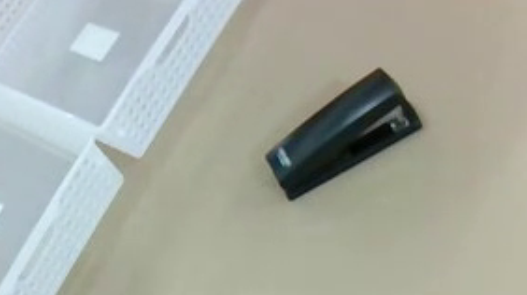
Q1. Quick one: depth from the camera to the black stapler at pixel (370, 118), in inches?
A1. About 19 in

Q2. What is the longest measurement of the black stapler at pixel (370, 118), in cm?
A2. About 11 cm

